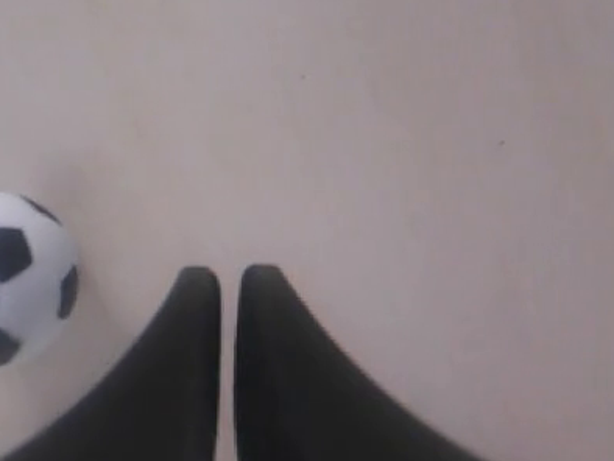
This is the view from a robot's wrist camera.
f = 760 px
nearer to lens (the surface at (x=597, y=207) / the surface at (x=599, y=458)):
The surface at (x=597, y=207).
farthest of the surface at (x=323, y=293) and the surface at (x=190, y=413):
The surface at (x=323, y=293).
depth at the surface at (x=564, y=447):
174 millimetres.
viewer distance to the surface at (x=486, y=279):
158 millimetres.
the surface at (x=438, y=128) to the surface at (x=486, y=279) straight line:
33 millimetres.
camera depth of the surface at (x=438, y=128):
145 millimetres.
